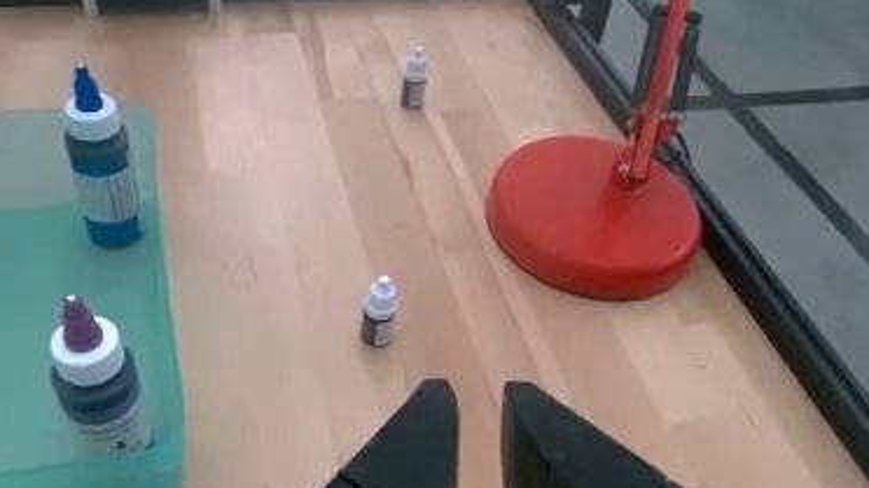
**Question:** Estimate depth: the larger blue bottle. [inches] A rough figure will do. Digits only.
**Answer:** 16

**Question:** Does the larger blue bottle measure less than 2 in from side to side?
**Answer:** yep

